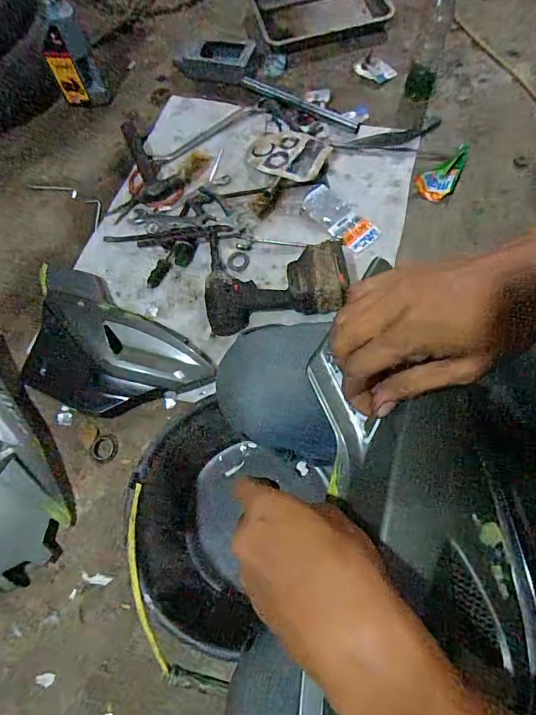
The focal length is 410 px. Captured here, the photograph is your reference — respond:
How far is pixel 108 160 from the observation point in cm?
101.2

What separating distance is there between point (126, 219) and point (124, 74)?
0.45m

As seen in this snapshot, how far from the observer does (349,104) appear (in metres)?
1.02

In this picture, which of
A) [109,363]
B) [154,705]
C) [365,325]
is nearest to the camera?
[365,325]

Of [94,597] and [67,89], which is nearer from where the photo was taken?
[94,597]

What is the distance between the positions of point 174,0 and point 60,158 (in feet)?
2.57

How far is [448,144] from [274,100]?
0.43 metres

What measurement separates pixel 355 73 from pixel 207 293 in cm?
76.6

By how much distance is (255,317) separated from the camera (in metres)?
0.79

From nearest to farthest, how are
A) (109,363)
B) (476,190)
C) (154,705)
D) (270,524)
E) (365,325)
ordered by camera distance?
(270,524), (365,325), (154,705), (109,363), (476,190)

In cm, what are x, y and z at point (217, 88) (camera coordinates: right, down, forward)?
(-13.0, -68.8, 105.8)

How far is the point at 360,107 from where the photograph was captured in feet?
3.33

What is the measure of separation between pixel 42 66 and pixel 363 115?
77.3 cm

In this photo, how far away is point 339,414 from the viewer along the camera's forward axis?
30.8cm

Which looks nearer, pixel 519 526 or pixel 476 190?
pixel 519 526

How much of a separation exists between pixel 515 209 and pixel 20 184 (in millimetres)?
1094

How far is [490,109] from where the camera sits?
0.99 meters

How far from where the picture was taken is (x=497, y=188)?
0.89 metres

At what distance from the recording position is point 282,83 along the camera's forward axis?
1.07 meters

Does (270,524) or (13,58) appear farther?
(13,58)

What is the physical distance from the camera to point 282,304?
77.7 cm

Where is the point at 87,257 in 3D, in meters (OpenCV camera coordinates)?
(-0.385, -0.213, 0.881)

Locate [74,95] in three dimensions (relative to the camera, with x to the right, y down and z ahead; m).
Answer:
(-0.477, -0.648, 1.020)
